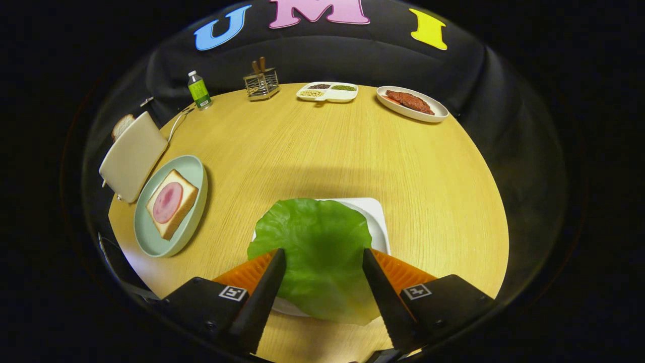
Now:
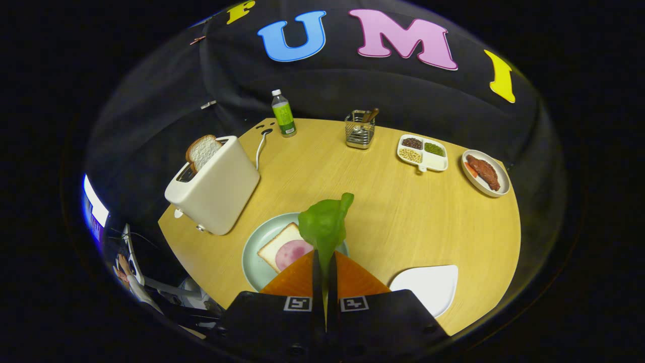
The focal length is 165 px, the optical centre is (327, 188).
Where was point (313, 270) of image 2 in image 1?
on the gripper
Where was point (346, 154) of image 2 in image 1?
[248, 107]
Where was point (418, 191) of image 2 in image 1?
[313, 121]
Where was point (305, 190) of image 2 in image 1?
[197, 144]
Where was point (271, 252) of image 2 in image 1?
[152, 203]
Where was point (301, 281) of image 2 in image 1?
on the gripper
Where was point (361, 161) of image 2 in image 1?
[256, 109]
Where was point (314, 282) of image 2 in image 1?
on the gripper
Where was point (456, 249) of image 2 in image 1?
[371, 176]
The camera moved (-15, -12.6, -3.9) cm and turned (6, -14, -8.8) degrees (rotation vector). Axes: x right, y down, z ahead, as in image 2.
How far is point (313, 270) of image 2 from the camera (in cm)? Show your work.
Same point in image 1: it moves with the camera, so can't triangulate
Estimated depth ≈ 10.5 cm
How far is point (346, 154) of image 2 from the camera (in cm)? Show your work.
Same point in image 1: (248, 107)
Lens distortion: too large to triangulate
Estimated depth ≈ 48.7 cm
